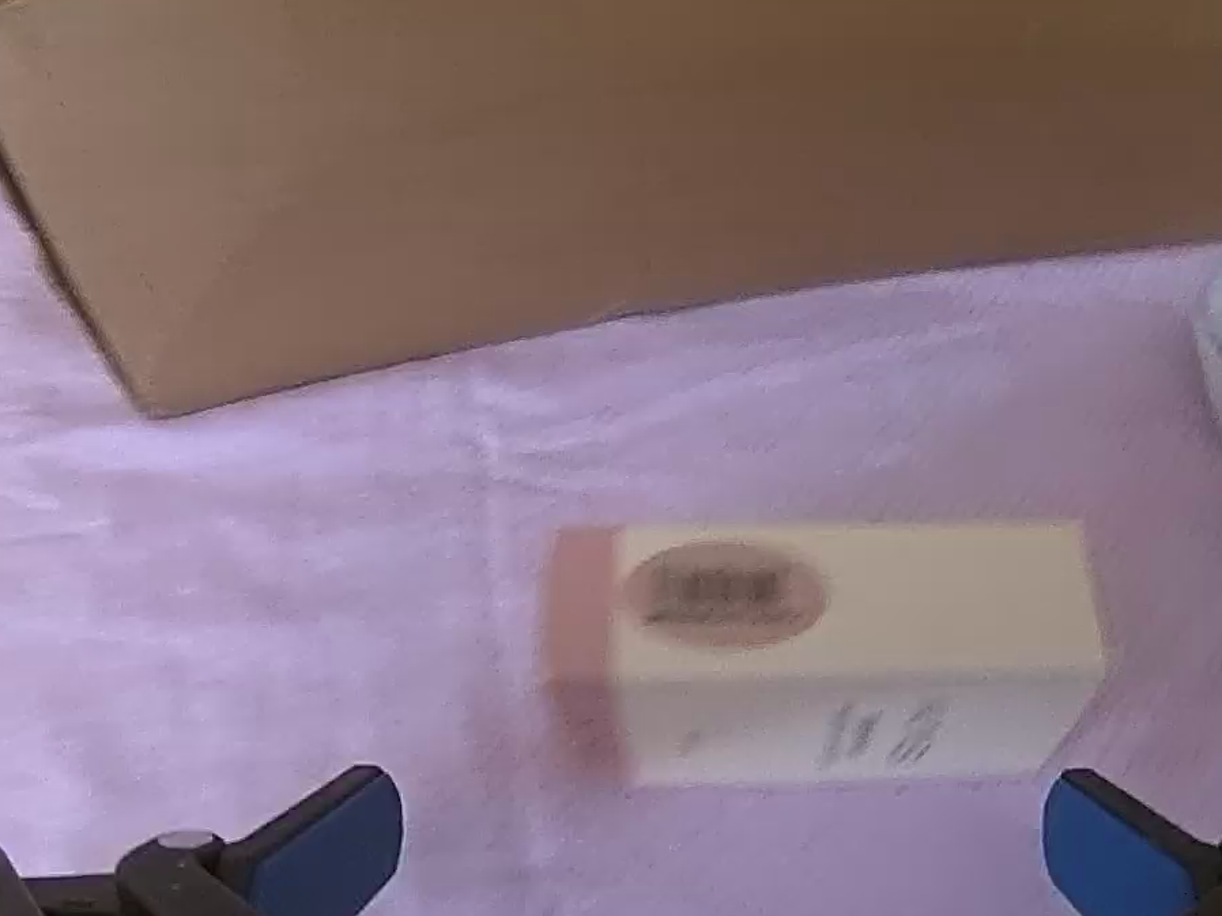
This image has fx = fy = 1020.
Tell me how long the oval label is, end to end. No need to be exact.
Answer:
About 3 centimeters
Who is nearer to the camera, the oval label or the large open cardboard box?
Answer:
The oval label
